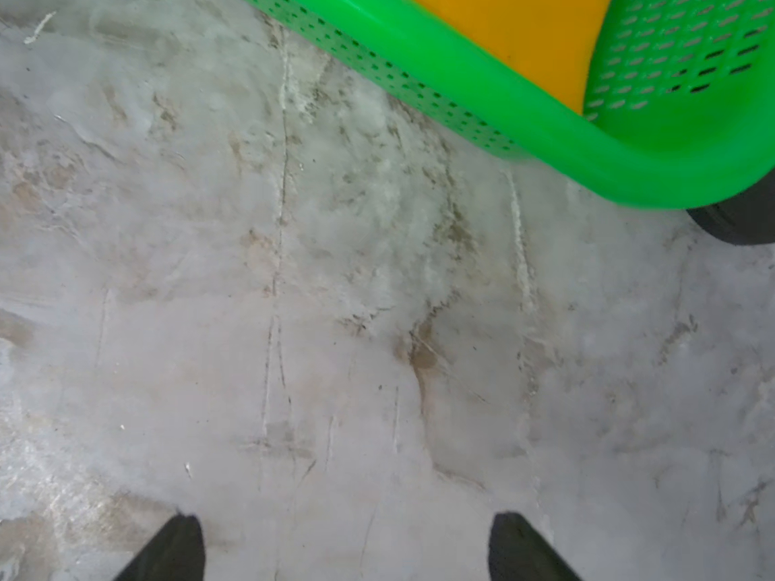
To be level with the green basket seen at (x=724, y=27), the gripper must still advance 139 mm.
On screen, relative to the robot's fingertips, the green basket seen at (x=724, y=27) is higher.
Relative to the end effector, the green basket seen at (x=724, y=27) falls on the right.
